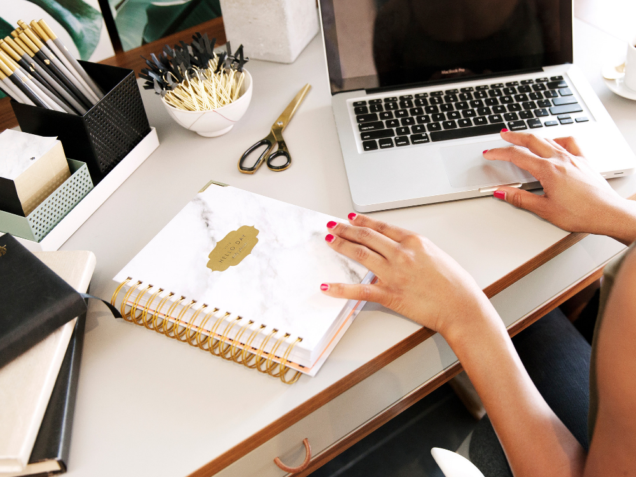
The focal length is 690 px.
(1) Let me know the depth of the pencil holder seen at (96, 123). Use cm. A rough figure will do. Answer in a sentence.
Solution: Relative to the camera, the pencil holder seen at (96, 123) sits at a depth of 79 cm.
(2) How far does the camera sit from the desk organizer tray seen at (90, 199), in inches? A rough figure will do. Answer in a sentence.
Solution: The desk organizer tray seen at (90, 199) sits 32 in from the camera.
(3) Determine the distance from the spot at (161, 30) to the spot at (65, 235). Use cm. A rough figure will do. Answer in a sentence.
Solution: The actual distance between the spot at (161, 30) and the spot at (65, 235) is close to 43 cm.
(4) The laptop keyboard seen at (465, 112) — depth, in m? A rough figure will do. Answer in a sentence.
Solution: The laptop keyboard seen at (465, 112) is at a depth of 0.86 m.
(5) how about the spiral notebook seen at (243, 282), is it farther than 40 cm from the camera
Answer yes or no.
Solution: yes
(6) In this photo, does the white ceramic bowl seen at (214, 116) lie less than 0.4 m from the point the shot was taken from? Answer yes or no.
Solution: no
